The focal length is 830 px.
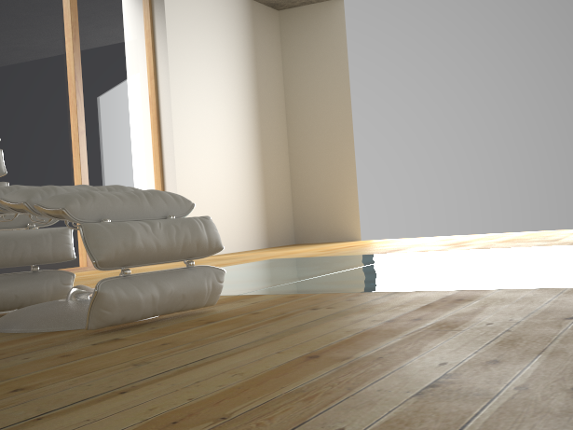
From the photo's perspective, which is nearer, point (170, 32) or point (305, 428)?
point (305, 428)

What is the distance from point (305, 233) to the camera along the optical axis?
28.1 ft

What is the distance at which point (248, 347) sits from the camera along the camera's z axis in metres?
1.81

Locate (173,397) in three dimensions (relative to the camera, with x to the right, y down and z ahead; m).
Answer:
(-0.18, 0.29, 1.33)

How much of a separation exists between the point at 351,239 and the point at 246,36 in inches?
88.8

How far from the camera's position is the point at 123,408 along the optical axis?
1.28 metres

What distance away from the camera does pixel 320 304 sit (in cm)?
258

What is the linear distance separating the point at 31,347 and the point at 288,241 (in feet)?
21.2

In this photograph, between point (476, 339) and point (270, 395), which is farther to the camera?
point (476, 339)

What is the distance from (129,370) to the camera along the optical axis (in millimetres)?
1615

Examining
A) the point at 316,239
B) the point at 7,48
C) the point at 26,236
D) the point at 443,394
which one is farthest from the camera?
the point at 316,239

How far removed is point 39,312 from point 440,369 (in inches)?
56.9

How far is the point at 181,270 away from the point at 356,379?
4.00ft

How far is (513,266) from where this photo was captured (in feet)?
11.8

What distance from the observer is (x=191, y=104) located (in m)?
7.00

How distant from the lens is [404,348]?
1.66 metres

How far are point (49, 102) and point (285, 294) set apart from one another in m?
3.30

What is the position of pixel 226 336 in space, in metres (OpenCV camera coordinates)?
(-0.15, 0.29, 2.01)

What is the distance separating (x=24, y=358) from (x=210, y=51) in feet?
18.8

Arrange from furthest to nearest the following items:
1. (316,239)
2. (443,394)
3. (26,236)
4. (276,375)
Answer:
(316,239) → (26,236) → (276,375) → (443,394)

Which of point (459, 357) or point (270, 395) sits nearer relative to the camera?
point (270, 395)

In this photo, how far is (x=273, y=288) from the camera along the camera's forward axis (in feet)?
10.8

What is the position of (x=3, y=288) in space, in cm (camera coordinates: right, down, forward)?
(-100, 26, 289)
